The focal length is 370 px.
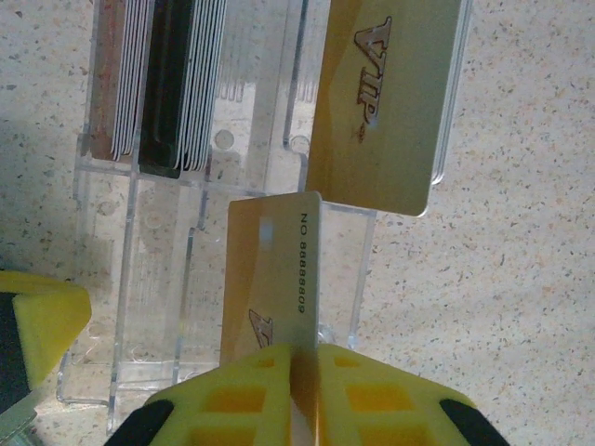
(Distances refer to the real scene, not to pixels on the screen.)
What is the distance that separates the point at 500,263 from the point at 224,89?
20.1 cm

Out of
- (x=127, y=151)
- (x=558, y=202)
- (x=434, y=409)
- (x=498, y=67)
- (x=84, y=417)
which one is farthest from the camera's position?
(x=558, y=202)

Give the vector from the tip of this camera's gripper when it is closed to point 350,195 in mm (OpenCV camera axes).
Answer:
(13, -43, 9)

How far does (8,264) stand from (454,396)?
0.632 feet

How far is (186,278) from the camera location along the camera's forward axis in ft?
0.618

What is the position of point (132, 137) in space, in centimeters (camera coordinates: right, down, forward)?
(-5.7, -3.1, 12.3)

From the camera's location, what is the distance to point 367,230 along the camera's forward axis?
0.690 feet

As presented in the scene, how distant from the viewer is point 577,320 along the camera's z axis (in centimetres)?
26.2

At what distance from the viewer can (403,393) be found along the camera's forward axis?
2.66 inches

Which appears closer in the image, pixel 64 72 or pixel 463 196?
pixel 64 72

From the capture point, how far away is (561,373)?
264 mm

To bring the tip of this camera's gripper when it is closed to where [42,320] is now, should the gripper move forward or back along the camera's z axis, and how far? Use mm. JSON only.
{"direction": "forward", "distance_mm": 35}

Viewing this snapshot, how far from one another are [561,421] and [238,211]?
30.1 cm

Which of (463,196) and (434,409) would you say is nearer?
(434,409)

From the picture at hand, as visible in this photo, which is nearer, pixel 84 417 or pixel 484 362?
pixel 84 417

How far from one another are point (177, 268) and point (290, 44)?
129 mm

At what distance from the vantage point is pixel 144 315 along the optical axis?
186 mm

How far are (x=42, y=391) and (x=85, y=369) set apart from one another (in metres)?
0.022

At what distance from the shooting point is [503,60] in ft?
0.716

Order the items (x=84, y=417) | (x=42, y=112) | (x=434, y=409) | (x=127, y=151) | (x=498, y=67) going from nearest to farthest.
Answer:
(x=434, y=409) < (x=127, y=151) < (x=42, y=112) < (x=84, y=417) < (x=498, y=67)

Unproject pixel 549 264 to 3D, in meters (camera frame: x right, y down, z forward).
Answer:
(0.173, 0.026, 0.248)

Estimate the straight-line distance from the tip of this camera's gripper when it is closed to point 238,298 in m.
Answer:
0.043

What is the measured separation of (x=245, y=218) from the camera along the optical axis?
124 millimetres

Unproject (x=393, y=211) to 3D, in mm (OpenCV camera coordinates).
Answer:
(23, -4, 88)

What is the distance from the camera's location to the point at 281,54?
0.185m

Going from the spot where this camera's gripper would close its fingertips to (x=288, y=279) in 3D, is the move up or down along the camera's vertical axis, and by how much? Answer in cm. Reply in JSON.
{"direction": "up", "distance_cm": 2.1}

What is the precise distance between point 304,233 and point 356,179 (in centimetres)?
2.3
